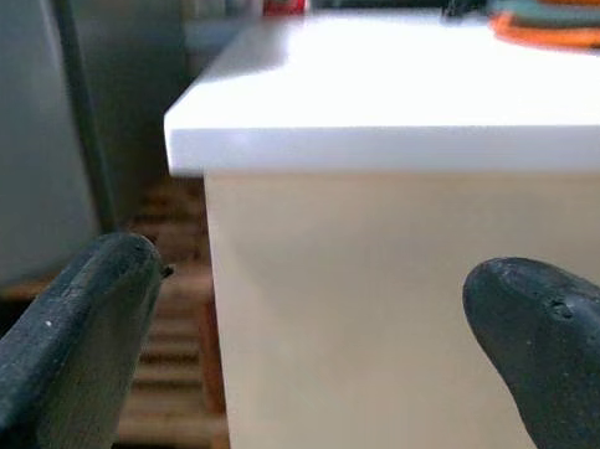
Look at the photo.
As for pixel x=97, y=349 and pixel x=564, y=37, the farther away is pixel x=564, y=37.
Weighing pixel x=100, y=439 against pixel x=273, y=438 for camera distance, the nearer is pixel x=100, y=439.
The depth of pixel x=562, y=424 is 8 centimeters.
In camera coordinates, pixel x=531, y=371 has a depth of 8 centimeters.
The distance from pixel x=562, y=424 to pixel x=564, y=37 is 56 centimeters.
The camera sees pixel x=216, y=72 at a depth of 43 centimeters.
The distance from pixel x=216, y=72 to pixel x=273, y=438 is 35 centimeters.
